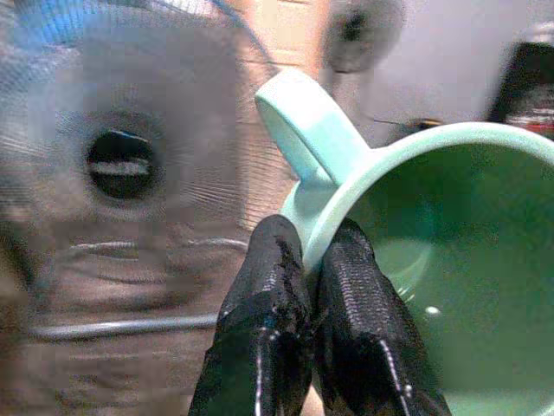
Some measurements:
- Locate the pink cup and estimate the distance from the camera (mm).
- I'd need a view that shows the pink cup, and this one doesn't.
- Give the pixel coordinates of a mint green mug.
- (432, 261)
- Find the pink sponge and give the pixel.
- I don't see the pink sponge anywhere in the frame.
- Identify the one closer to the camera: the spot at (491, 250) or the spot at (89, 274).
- The spot at (491, 250)
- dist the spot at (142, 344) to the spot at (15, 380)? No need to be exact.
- ~170 mm
